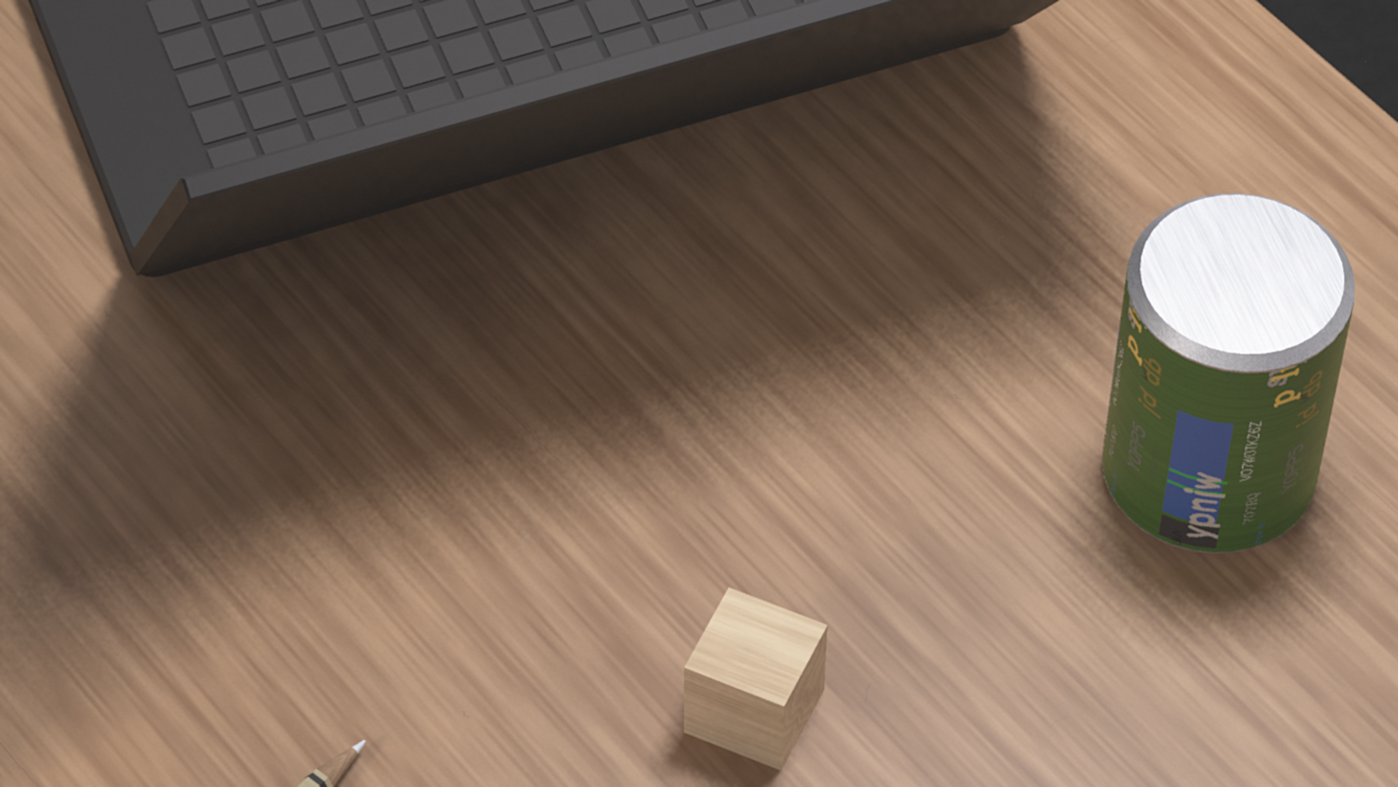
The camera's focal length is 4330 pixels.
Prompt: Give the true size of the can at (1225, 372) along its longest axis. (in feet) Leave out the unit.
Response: 0.4

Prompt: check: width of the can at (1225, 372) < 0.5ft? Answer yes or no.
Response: yes

